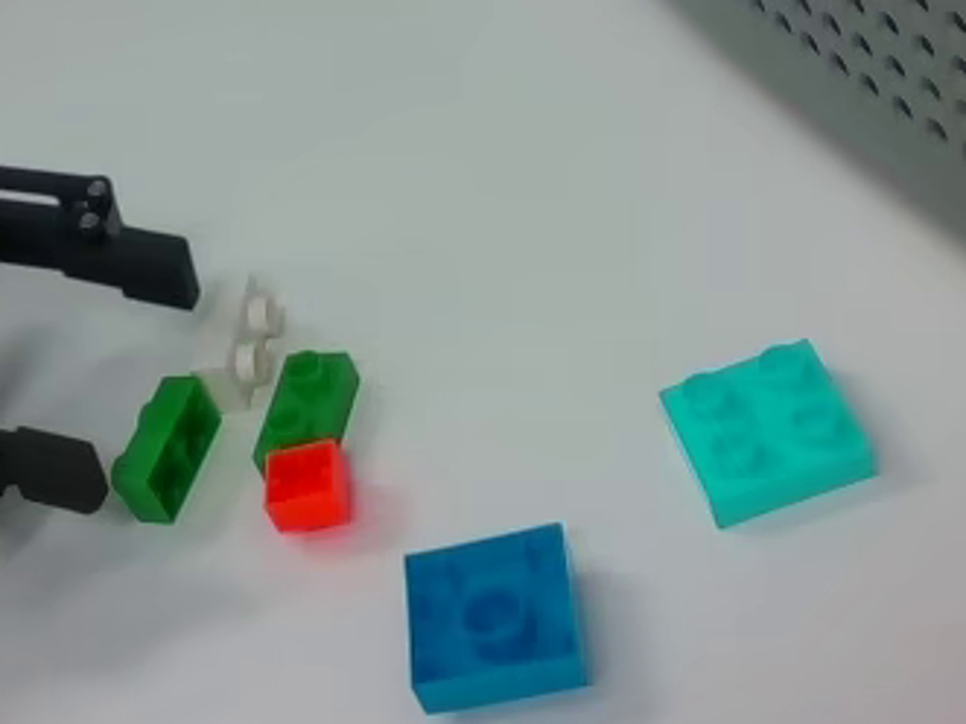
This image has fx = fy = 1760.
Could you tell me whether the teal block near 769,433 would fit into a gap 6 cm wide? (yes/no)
yes

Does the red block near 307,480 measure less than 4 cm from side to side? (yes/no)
yes

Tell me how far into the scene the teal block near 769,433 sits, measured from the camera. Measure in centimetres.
34.6 cm

